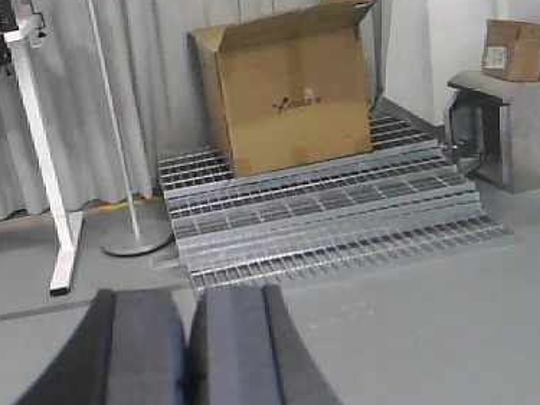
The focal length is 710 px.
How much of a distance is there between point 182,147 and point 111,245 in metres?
0.678

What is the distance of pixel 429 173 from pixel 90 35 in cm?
136.1

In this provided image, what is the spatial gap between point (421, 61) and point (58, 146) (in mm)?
1526

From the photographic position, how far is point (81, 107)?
2778mm

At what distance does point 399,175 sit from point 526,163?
17.96 inches

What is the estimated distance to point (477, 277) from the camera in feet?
6.829

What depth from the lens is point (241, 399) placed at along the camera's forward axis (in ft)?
0.300

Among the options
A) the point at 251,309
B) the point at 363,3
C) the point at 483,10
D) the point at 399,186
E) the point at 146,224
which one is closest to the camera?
the point at 251,309

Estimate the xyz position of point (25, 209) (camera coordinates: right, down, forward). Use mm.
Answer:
(-1016, 33, 2886)

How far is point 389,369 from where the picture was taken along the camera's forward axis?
173.2 centimetres

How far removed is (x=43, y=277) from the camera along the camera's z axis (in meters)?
2.367

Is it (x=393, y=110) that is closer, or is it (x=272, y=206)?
(x=272, y=206)

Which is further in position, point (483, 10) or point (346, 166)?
point (483, 10)

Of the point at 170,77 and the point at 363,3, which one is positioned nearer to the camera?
the point at 363,3

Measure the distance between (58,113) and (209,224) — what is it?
2.976 feet

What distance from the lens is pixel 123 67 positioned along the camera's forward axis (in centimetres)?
272.3

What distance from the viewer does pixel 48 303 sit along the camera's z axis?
2.198 m

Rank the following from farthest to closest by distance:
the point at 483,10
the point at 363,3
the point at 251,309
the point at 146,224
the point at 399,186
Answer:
the point at 483,10 → the point at 146,224 → the point at 399,186 → the point at 363,3 → the point at 251,309

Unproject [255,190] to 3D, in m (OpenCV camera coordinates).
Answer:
(-0.048, -0.039, 2.417)

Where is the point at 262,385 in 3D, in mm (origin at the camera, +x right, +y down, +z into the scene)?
(-1, 23, 94)

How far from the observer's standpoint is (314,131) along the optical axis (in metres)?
2.425

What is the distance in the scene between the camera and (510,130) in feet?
8.202

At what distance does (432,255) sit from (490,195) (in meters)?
0.509
